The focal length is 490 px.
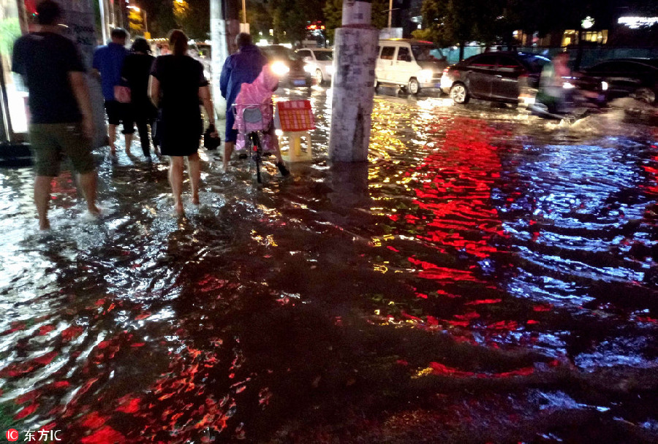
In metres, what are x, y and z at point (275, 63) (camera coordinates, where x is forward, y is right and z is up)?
(20.75, -2.26, 6.70)

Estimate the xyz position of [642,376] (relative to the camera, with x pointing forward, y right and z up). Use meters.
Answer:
(2.98, 1.89, -0.93)

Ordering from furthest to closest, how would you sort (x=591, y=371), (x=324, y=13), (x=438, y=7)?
(x=324, y=13)
(x=438, y=7)
(x=591, y=371)

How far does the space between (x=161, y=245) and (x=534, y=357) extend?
3.43 metres

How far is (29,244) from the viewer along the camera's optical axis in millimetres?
4637

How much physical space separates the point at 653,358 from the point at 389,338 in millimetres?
1679

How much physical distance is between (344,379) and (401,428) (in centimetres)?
49

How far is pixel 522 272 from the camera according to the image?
14.4ft

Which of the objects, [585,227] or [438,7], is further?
[438,7]

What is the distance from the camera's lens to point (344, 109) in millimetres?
8203

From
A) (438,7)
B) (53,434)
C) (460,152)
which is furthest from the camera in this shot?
(438,7)

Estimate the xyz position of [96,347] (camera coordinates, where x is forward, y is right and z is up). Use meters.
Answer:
(3.18, -1.50, -0.81)

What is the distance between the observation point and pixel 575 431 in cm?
251

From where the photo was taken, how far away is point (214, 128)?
602 cm

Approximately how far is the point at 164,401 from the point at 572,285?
3.33 metres

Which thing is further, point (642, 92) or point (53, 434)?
point (642, 92)

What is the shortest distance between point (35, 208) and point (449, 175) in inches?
221

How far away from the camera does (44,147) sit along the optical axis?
4.74m

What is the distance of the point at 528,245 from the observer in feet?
16.4

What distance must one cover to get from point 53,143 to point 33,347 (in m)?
2.38

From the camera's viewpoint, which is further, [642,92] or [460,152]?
[642,92]

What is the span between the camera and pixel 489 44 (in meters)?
26.8

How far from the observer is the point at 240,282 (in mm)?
4074
